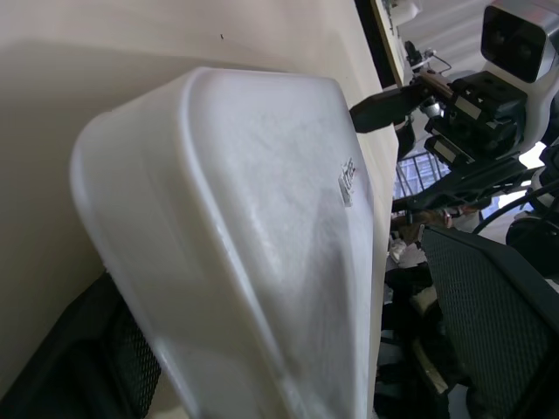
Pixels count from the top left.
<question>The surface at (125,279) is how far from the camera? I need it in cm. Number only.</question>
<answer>6.1</answer>
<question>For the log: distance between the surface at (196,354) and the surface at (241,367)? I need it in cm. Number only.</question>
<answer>0.9</answer>
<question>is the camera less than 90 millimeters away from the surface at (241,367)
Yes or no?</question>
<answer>yes</answer>
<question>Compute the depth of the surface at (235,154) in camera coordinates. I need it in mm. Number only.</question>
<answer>61</answer>
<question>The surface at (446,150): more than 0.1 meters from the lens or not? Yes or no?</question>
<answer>yes</answer>
